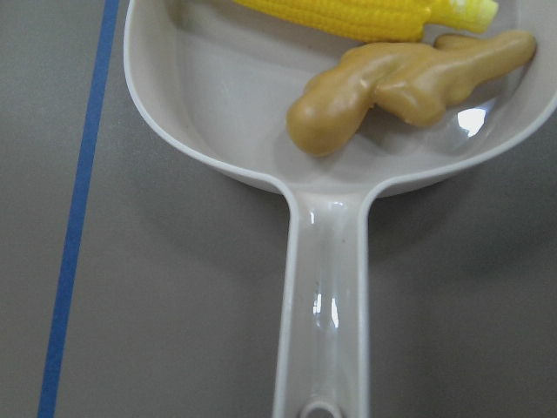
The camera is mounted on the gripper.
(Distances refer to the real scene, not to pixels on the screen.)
### Straight-line distance, the point at (337, 58) to the point at (188, 19)? Say it as you would aloud.
ten centimetres

### how far away is the point at (443, 153) from the point at (22, 387)
Say it as you would aloud.
twenty-seven centimetres

### Quick check: how far is the point at (97, 279) from the point at (271, 346)? Say it as you would aloud.
eleven centimetres

### what depth is the point at (337, 58) at
Say it as you would aloud.
twenty-four centimetres

### Identify whichever of the point at (271, 346) and the point at (188, 19) lies farther from the camera.
the point at (188, 19)

